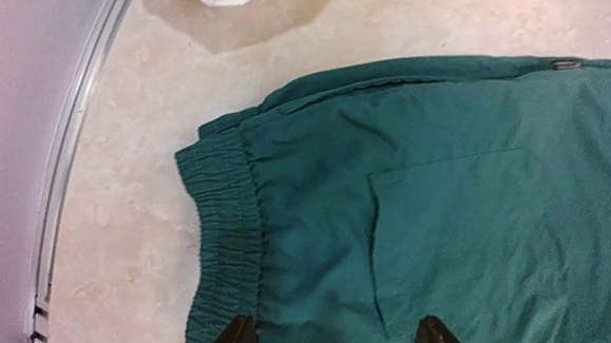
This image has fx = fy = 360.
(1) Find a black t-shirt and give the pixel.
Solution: This image doesn't seem to have a black t-shirt in it.
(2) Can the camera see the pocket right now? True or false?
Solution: true
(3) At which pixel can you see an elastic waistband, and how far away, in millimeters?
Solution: (221, 240), 239 millimeters
